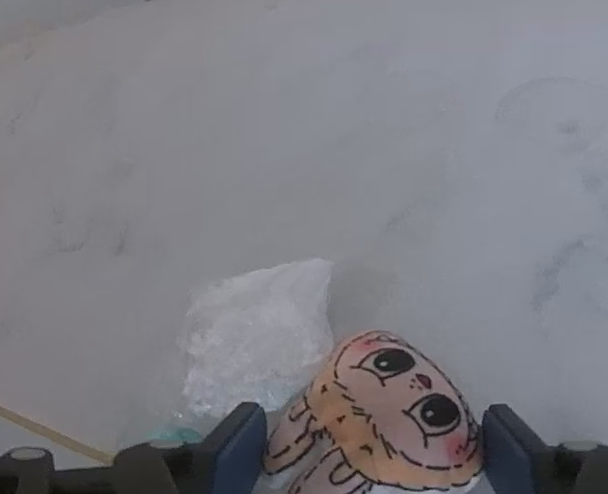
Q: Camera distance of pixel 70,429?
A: ~23.5 cm.
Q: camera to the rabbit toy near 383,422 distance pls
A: ~13.5 cm.
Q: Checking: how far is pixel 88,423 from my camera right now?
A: ~23.4 cm.
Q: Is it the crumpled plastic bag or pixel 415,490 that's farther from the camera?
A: The crumpled plastic bag.
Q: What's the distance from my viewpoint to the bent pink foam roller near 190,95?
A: I can't spot any bent pink foam roller.
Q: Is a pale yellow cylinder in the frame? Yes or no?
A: No.
